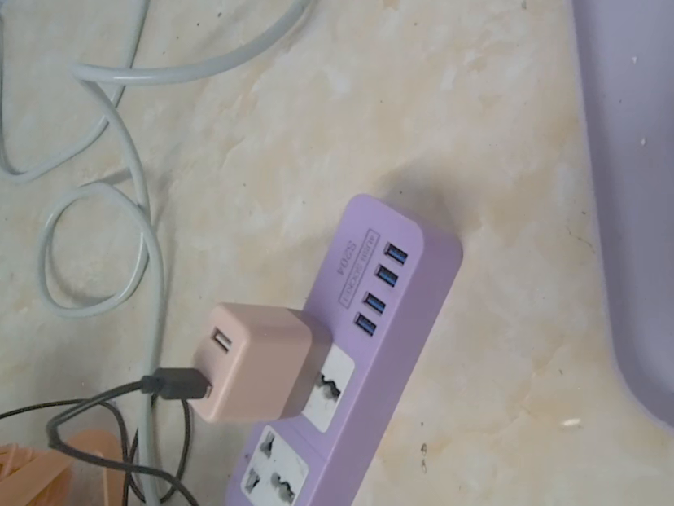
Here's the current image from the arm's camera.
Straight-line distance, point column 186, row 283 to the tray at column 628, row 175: 27.6 centimeters.
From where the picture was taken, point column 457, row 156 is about 25.0 centimeters away.
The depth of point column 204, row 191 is 37.8 centimeters.
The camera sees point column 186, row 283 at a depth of 37.6 centimeters.
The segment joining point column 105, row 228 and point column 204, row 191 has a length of 11.2 centimeters.
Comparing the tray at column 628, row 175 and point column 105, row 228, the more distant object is point column 105, row 228.
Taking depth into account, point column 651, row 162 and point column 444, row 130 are 10.0 centimeters apart.
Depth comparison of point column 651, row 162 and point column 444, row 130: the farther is point column 444, row 130.
